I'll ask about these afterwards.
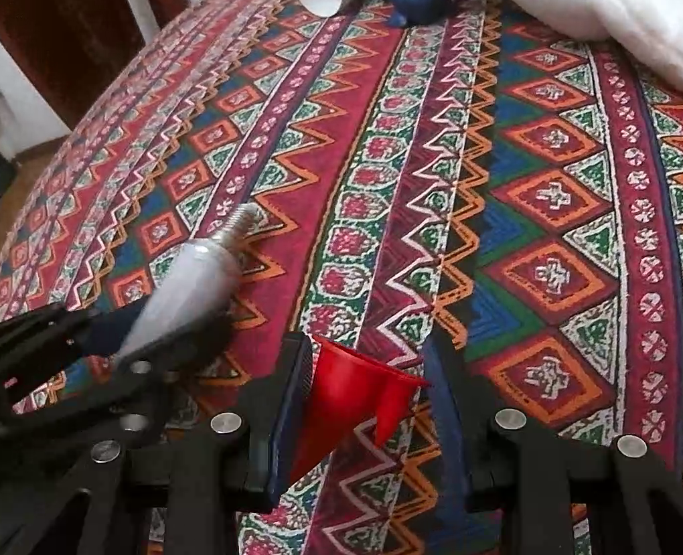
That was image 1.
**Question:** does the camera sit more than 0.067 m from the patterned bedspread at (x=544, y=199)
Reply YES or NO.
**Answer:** YES

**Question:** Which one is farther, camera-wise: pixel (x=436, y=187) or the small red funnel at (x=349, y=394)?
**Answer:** pixel (x=436, y=187)

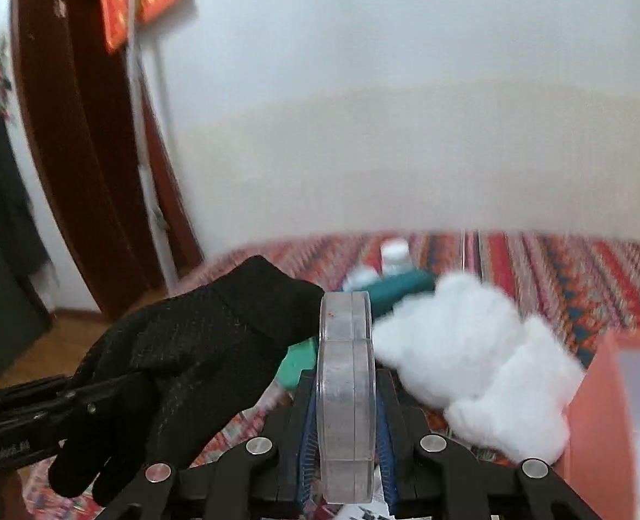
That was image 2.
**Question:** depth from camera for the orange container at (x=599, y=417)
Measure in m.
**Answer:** 0.141

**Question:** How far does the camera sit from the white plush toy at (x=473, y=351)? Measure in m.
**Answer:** 0.250

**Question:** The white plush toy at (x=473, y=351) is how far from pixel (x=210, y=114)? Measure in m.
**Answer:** 0.787

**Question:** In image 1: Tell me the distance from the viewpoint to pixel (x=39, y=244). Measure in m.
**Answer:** 0.305

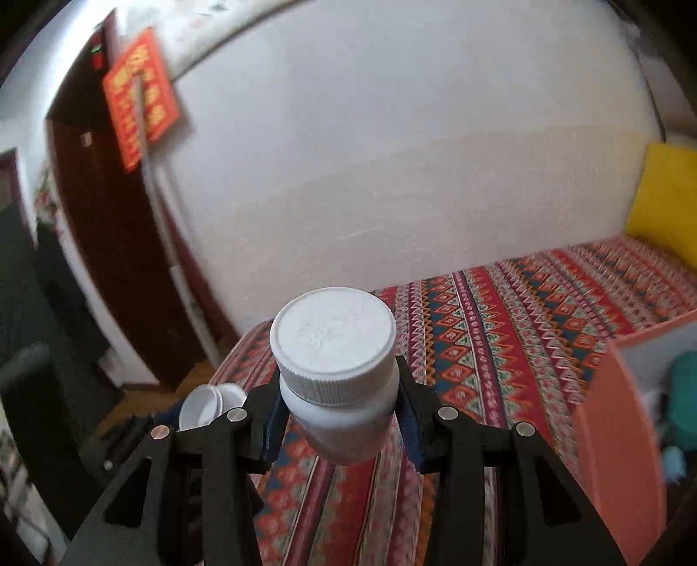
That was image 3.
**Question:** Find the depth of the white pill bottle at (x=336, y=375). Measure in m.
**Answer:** 0.075

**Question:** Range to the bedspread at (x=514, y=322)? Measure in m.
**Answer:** 0.377

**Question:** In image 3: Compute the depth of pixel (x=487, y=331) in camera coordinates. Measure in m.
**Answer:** 0.390

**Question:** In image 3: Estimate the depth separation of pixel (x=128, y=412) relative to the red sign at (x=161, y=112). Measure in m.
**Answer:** 0.788

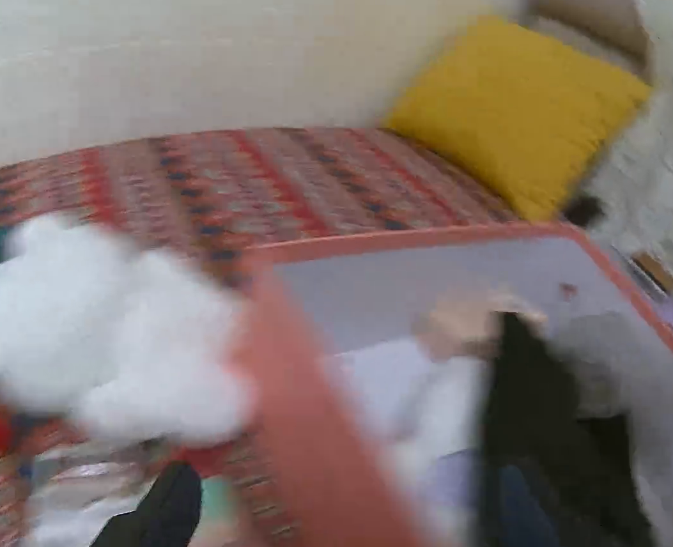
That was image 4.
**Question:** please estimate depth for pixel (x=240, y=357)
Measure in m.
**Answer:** 0.230

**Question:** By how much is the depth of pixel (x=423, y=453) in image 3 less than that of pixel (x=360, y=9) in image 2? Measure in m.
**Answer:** 0.460

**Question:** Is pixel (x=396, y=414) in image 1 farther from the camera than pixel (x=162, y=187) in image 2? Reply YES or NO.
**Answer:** NO

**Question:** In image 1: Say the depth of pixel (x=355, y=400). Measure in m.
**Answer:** 0.109

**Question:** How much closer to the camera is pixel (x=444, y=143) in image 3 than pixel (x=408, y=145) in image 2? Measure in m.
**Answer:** 0.129

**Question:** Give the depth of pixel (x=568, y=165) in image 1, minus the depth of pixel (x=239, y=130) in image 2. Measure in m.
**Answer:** -0.588

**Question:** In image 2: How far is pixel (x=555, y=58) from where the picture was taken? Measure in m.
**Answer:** 0.426

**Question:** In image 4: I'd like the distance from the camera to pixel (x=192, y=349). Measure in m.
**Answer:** 0.222

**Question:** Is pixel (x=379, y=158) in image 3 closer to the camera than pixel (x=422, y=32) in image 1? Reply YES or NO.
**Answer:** NO

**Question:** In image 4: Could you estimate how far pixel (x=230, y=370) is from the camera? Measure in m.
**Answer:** 0.226

